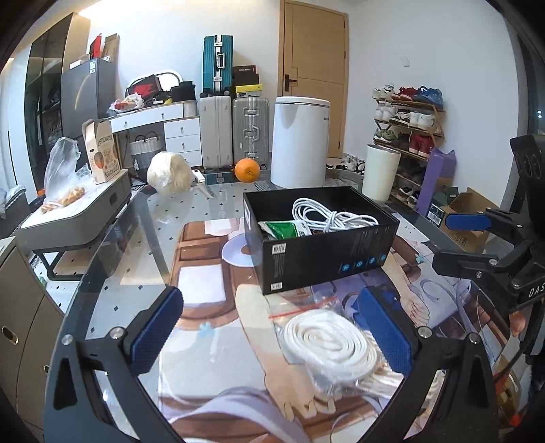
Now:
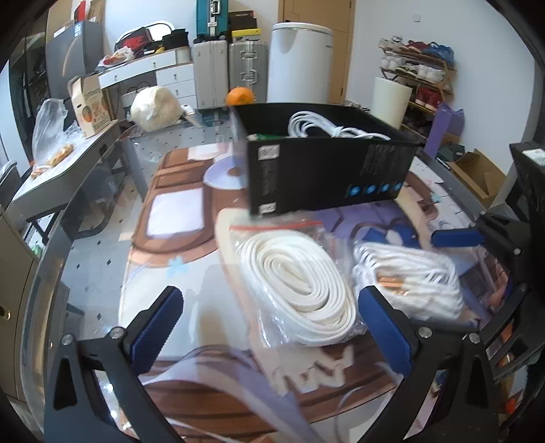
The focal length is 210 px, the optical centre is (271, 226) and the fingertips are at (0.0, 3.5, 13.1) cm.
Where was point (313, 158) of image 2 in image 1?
[312, 249]
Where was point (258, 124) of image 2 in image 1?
[265, 209]
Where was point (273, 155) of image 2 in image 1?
[282, 251]
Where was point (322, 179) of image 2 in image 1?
[319, 263]
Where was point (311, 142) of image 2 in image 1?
[310, 238]
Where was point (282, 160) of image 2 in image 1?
[287, 253]
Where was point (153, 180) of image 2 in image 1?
[175, 251]
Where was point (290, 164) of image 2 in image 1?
[294, 256]
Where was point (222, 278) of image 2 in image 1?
[244, 340]
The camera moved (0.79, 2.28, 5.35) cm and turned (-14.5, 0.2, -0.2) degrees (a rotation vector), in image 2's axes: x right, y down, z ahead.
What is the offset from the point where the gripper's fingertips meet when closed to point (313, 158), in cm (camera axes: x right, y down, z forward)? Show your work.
Same point in image 1: (312, 249)
Lens distortion: too large to triangulate
Depth ≈ 15.1 cm
Right of the camera ≈ 3.2 cm
Down from the camera ≈ -5.1 cm
From the fingertips = (right, down, depth) − fingertips = (3.2, -5.1, 15.1) − (0.0, 3.5, 13.1) = (3.2, -8.6, 2.0) cm
Between the fingers? no
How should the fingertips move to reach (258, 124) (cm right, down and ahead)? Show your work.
Same point in image 1: (265, 209)
Lens distortion: too large to triangulate
Depth ≈ 22.6 cm
Right of the camera ≈ -1.6 cm
Down from the camera ≈ -11.9 cm
From the fingertips = (right, down, depth) − fingertips = (-1.6, -11.9, 22.6) − (0.0, 3.5, 13.1) = (-1.6, -15.4, 9.5) cm
Between the fingers? no
